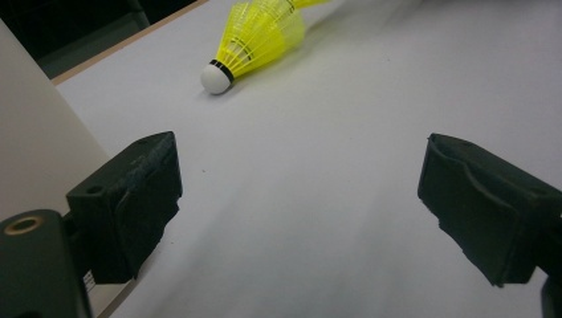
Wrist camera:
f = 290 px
pixel x=108, y=139 distance from viewpoint ... 248 millimeters
range to pixel x=13, y=56 ... 93 millimeters
deeper object, pixel x=300, y=73 vs pixel x=94, y=158 ... pixel x=300, y=73
camera-to-pixel x=354, y=288 distance ... 127 millimeters
camera range to pixel x=264, y=70 ... 285 millimeters
